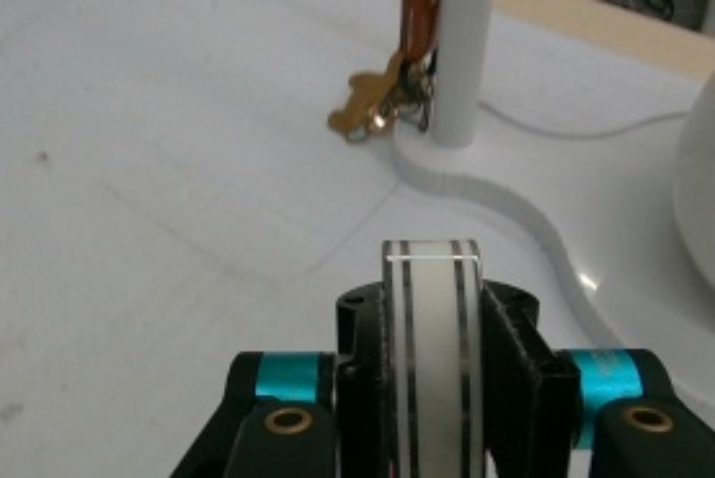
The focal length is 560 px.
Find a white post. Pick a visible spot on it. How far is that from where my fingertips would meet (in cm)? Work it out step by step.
Where the fingertips would meet: at (418, 342), depth ≈ 11.2 cm
White post: at (471, 32), depth ≈ 22.5 cm
Forward = object depth - fingertip depth = 22.5 - 11.2 = 11.3 cm
Right of the fingertips ≈ 3.0 cm
Down from the fingertips ≈ -11.8 cm
Distance = √(forward² + right² + down²) = √(11.3² + 3.0² + (-11.8)²) = 16.6 cm
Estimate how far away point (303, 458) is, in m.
0.06
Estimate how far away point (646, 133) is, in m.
0.27
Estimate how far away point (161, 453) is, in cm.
20.4
